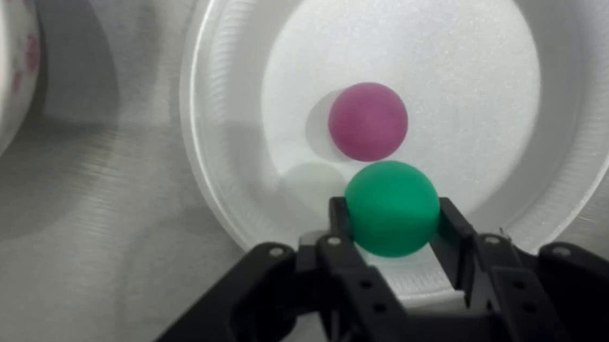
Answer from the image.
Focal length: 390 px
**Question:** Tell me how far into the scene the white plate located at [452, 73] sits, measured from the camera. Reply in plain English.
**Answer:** 0.215 m from the camera.

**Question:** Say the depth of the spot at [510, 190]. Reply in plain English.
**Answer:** I'd say 0.236 m.

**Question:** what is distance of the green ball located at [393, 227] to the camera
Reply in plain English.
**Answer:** About 0.148 m.

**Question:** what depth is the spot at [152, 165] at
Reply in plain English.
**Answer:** Maybe 0.222 m.

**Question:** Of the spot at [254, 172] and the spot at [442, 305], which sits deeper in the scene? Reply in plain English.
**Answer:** The spot at [442, 305] is the farther one.

